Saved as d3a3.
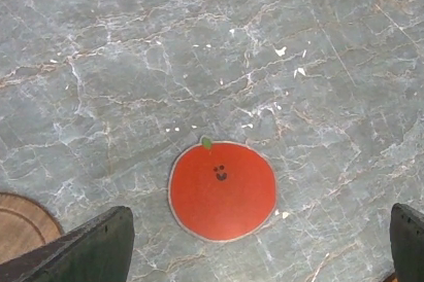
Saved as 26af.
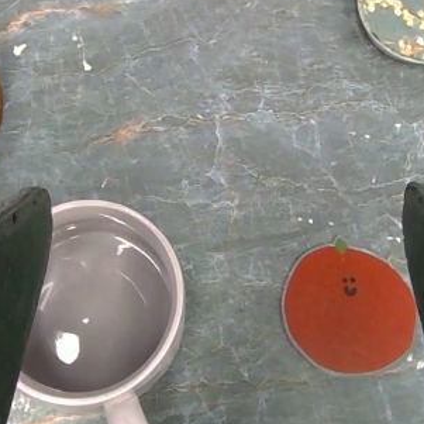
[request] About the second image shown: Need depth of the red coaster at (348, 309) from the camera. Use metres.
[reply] 0.382 meters
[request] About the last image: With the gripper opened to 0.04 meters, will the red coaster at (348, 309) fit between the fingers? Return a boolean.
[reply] false
